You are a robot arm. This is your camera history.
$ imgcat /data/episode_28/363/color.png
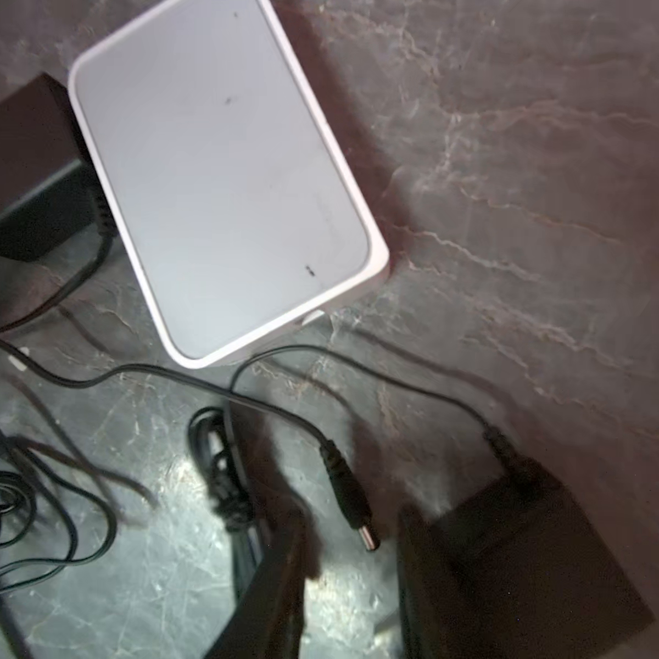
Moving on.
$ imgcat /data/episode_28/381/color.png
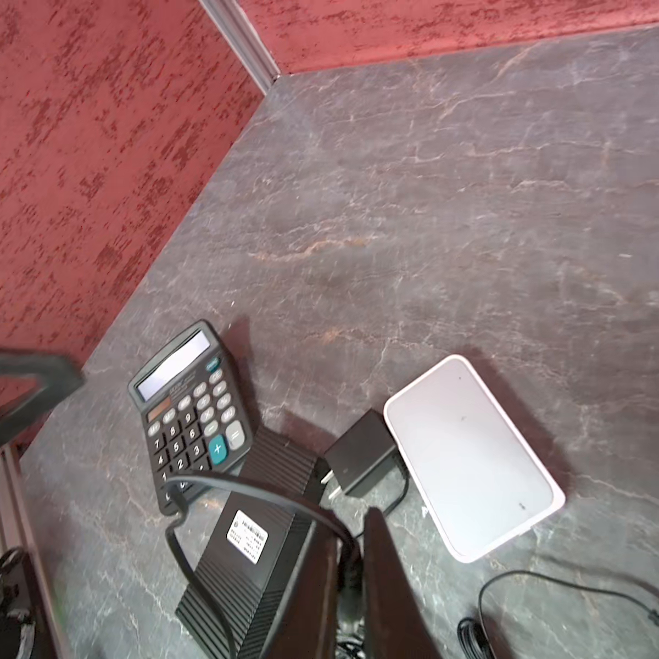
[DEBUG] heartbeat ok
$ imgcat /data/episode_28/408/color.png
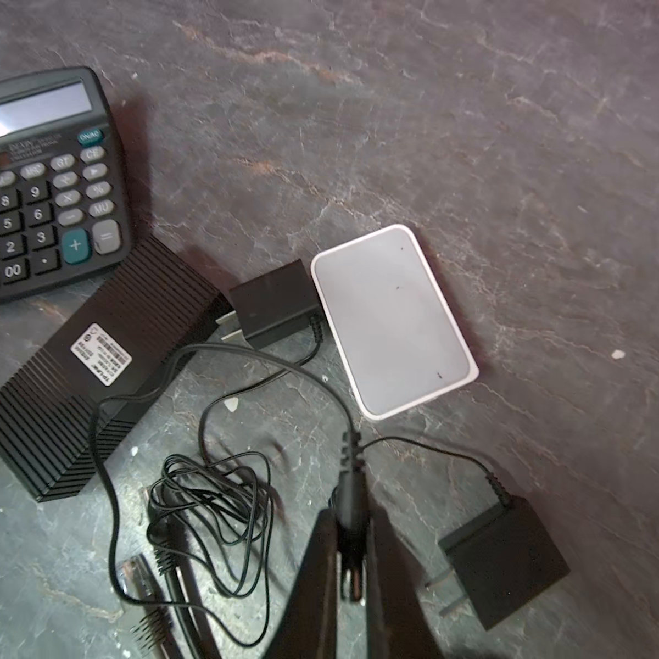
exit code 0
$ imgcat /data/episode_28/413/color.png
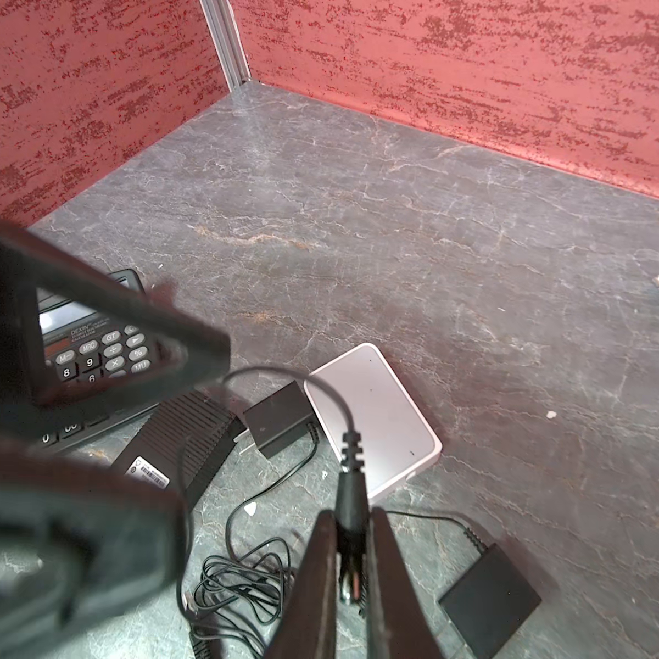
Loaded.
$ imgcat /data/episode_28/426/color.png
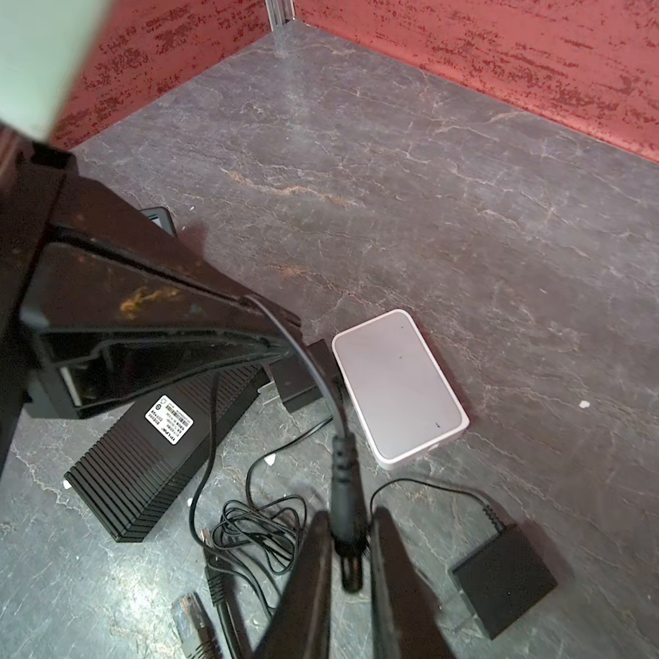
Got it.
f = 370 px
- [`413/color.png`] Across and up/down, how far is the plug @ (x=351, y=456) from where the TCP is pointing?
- 0.3 cm to the right, 0.9 cm up
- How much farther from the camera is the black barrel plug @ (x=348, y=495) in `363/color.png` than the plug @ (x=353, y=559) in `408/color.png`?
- 3.5 cm
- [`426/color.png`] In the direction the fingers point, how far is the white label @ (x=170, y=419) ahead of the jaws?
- 15.7 cm
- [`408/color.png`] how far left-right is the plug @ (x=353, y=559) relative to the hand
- 0.3 cm to the right
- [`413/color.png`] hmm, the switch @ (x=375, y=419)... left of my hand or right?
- right
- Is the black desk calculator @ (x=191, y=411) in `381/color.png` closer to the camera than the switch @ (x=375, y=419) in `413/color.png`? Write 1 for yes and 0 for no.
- 0
